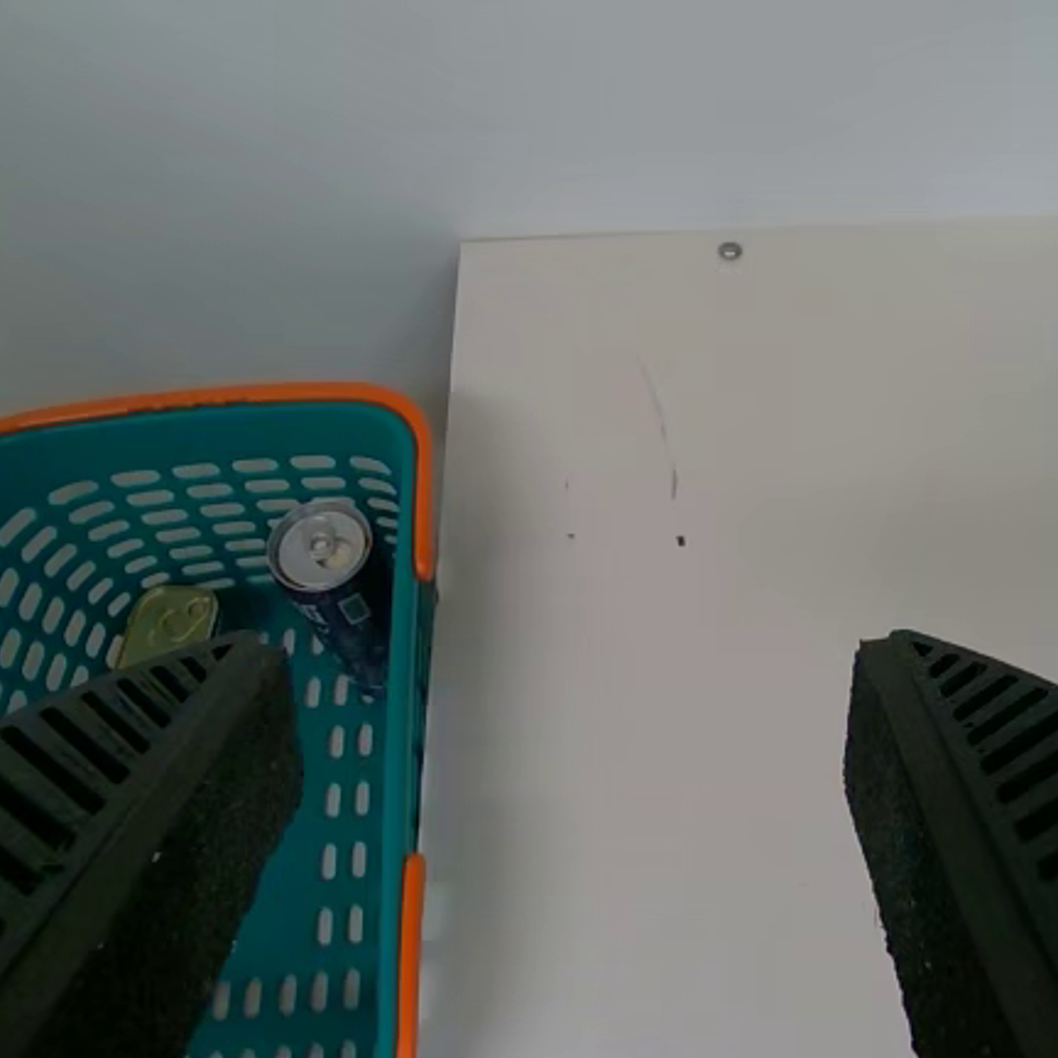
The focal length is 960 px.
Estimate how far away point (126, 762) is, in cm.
9.2
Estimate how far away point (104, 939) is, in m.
0.074
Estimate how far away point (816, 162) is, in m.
0.557
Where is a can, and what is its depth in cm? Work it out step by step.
Pixel: (172, 618)
Edges: (125, 632), (215, 602)
Apparent span = √((215 - 125)² + (632 - 602)²) = 95 px
True span ≈ 5.8 cm
Depth = focal length × true span / apparent span = 960 × 5.8 / 95 = 58.6 cm
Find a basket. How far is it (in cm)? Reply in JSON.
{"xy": [8, 552], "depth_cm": 51.5}
